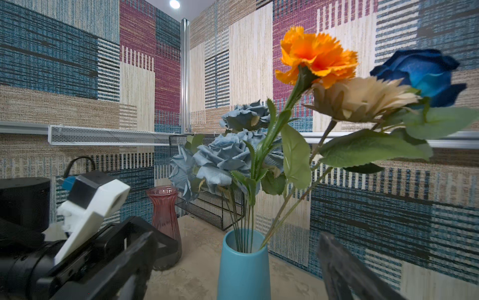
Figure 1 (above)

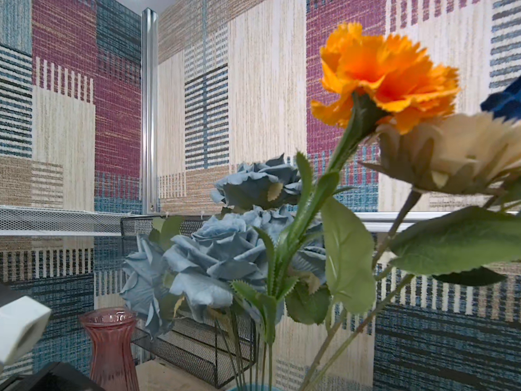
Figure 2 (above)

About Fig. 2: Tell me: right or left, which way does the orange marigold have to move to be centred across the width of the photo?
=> left
